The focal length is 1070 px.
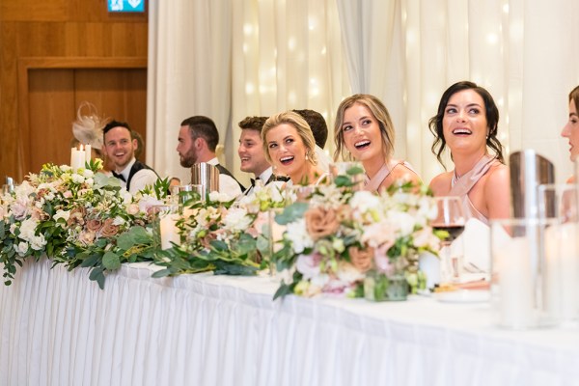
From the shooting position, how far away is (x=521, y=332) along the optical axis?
204 cm

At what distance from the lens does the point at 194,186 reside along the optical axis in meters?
3.82

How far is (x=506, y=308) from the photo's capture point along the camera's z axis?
6.82 ft

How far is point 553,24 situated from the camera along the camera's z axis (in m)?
4.80

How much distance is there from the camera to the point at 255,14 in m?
9.82

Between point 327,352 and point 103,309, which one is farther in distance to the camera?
point 103,309

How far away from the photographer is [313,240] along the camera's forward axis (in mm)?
2562

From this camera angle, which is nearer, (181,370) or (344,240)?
(344,240)

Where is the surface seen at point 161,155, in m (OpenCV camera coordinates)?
(-1.23, -0.36, 10.34)

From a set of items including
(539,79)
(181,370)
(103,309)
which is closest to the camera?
(181,370)

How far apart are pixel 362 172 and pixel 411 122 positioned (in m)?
3.98

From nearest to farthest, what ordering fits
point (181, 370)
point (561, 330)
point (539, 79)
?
point (561, 330) → point (181, 370) → point (539, 79)

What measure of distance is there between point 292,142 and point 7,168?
6376 millimetres

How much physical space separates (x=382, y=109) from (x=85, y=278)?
1645 millimetres

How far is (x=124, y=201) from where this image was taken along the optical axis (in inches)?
177

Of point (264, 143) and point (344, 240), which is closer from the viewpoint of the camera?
point (344, 240)

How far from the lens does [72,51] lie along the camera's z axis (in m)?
11.4

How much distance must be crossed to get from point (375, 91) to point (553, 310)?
15.9 ft

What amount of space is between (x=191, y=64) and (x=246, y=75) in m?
0.80

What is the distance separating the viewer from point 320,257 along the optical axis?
2.58 metres

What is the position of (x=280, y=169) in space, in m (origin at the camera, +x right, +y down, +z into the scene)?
(-0.05, -0.12, 5.52)

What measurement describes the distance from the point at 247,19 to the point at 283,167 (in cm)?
455

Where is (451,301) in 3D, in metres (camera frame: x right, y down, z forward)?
(0.37, 0.25, 2.46)
